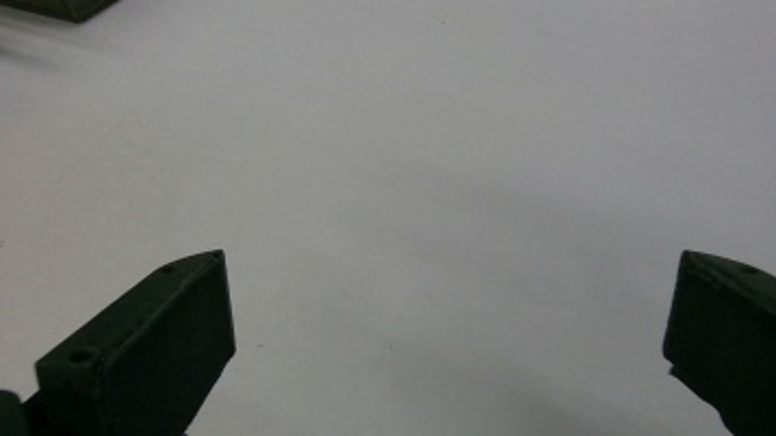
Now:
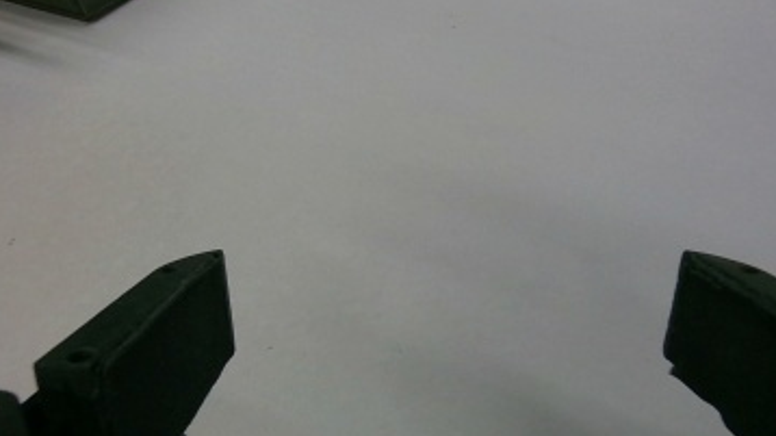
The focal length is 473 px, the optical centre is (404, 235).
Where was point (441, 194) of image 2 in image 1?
[431, 190]
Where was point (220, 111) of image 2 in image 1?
[209, 111]
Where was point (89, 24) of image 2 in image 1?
[78, 25]
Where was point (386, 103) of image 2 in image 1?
[376, 100]
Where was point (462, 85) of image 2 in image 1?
[452, 81]
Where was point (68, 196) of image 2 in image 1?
[58, 197]
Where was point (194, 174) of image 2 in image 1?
[184, 174]
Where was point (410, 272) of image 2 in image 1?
[401, 268]
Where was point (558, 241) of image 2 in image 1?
[547, 235]
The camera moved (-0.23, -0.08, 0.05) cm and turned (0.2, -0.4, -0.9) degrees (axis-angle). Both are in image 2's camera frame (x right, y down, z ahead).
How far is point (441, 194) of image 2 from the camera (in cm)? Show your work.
Same point in image 1: (431, 190)
Lens distortion: small
Corrected for the turn = (431, 190) rotated by (-0.2, 0.4, 0.9) degrees = (435, 192)
Disparity in x = 435 - 441 = -6 px, too small to triangulate
Depth ≈ 17.7 cm
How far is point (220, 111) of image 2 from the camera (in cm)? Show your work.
Same point in image 1: (209, 111)
Lens distortion: small
Corrected for the turn = (209, 111) rotated by (-0.2, 0.4, 0.9) degrees = (215, 110)
Disparity in x = 215 - 220 = -5 px, too small to triangulate
Depth ≈ 21.5 cm
